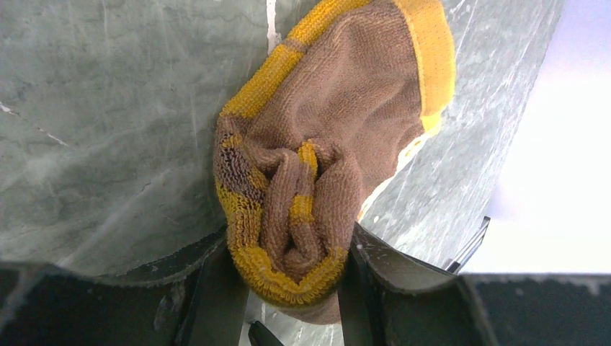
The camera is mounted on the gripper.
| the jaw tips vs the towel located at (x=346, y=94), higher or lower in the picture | Lower. |
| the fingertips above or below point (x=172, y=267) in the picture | Above. |
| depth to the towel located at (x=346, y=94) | 14 centimetres. |
